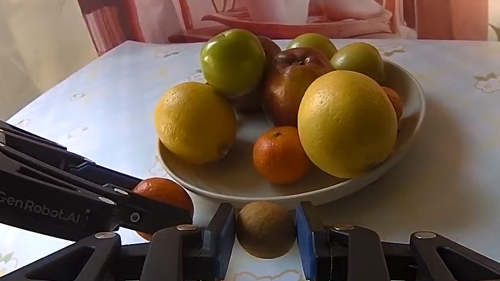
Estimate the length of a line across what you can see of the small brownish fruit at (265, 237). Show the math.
Real size ~ 2.1 cm
Edges: (265, 202), (265, 259)
Apparent size = 259 - 202 = 57 px
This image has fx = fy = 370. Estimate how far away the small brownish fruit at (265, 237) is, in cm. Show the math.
Depth = focal length * real size / apparent size = 370 * 2.1 / 57 = 13.6 cm
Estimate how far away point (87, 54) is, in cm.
100.2
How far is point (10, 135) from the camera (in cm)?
17.2
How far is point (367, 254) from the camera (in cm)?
8.1
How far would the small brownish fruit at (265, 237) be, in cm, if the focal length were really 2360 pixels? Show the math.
Depth = focal length * real size / apparent size = 2360 * 2.1 / 57 = 86.9 cm
